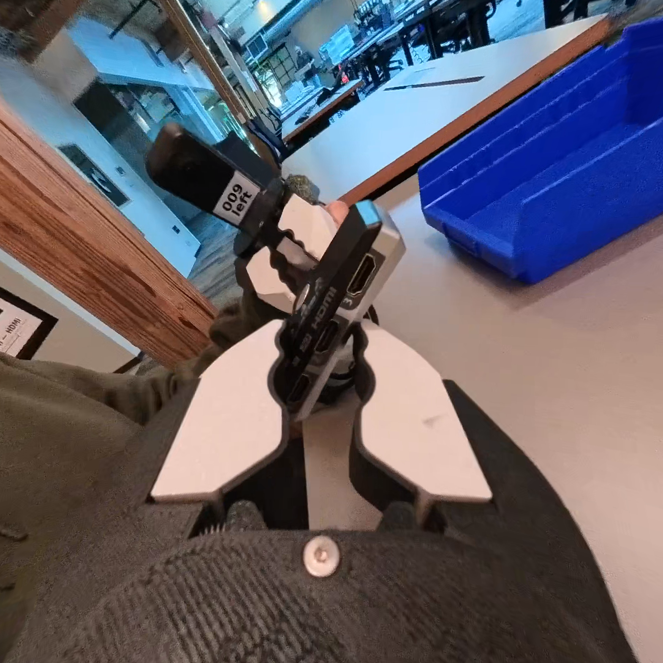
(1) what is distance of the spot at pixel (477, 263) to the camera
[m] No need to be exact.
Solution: 0.4 metres
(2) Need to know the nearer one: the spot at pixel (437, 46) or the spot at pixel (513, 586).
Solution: the spot at pixel (513, 586)
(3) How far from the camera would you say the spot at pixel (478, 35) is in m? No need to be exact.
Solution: 3.2 metres
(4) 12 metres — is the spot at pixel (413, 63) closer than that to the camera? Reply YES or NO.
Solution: YES
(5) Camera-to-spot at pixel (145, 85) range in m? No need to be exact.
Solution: 5.0 metres
